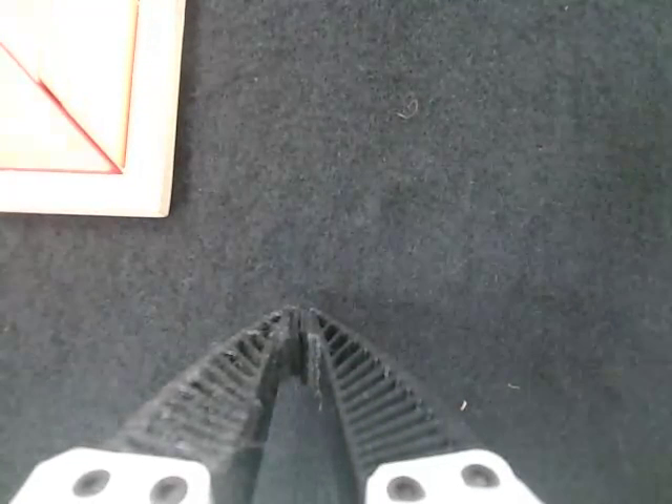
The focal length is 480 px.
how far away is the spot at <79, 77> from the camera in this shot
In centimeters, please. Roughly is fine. Roughly 14 cm.
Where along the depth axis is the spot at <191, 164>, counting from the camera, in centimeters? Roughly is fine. Roughly 14 cm.
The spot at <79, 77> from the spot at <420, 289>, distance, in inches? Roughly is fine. Roughly 5 in.
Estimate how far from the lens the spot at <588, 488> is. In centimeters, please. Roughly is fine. Roughly 13 cm.
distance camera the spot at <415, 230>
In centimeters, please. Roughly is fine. Roughly 14 cm.
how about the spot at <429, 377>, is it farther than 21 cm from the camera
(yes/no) No.
